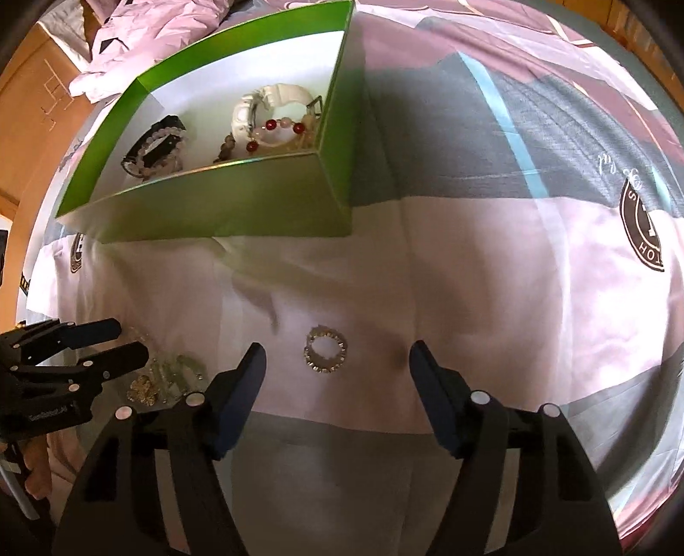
Say whether the white watch @ (253, 103) is located less than 10 centimeters from the camera that shot this. nope
Compute the depth of the point at (111, 310) in camera coordinates. In centimetres, please. 17.3
camera to the point at (442, 337) distance pls
In centimetres, please. 12.6
The point at (296, 377) is how far from the camera? In centimetres, please. 13.3
what is distance of the point at (461, 134) to the camera
In centimetres, please. 15.6
